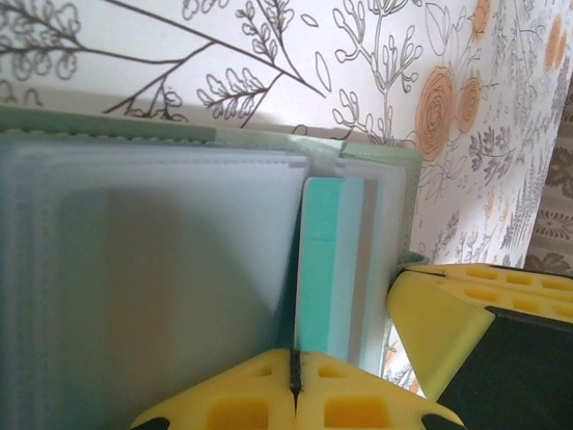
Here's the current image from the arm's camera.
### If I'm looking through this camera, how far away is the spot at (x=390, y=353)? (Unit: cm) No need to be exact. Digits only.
19

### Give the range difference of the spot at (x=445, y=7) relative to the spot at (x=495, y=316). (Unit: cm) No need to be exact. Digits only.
4

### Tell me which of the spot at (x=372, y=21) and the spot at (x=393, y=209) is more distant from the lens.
spot at (x=393, y=209)

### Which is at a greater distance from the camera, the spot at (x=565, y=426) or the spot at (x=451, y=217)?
spot at (x=451, y=217)

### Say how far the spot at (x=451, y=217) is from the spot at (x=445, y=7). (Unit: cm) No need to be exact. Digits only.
10

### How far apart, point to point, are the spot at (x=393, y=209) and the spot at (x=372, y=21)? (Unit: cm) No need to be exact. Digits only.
6

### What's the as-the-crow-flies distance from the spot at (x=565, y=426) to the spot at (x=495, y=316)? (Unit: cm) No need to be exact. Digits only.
3

